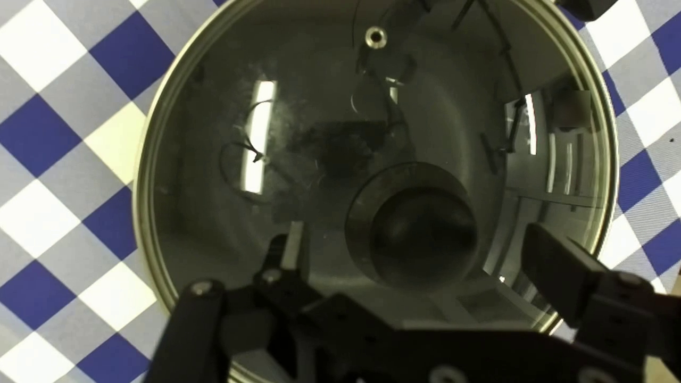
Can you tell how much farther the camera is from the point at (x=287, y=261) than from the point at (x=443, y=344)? 3.7 centimetres
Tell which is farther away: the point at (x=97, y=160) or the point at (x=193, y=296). the point at (x=97, y=160)
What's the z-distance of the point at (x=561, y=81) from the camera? 20.5 centimetres
